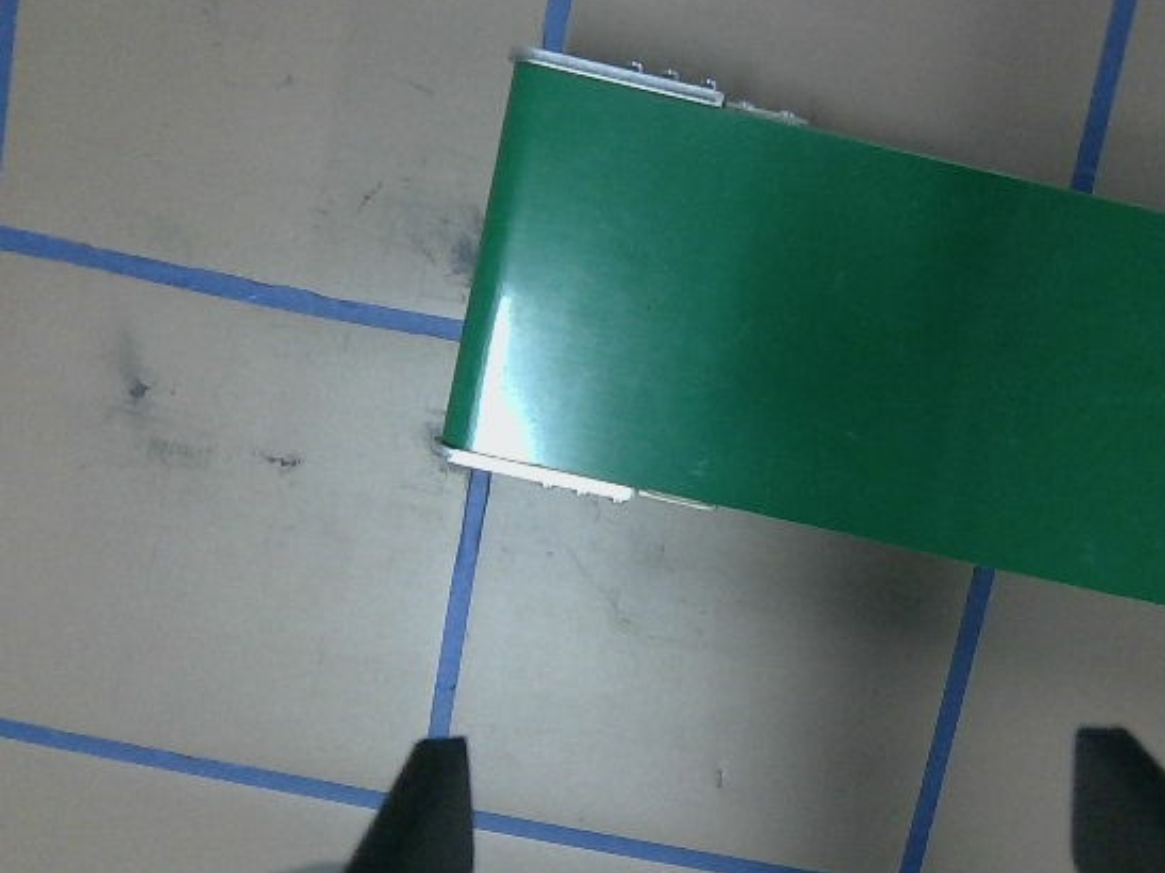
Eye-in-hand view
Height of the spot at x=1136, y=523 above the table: 72 millimetres
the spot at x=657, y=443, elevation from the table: 73 millimetres
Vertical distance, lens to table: 452 millimetres
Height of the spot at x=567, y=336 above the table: 70 millimetres
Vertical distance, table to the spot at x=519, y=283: 70 millimetres
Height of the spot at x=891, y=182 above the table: 69 millimetres
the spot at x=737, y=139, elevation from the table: 69 millimetres
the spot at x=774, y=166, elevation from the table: 69 millimetres
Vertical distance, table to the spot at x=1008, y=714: 0 millimetres
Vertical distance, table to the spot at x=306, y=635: 0 millimetres
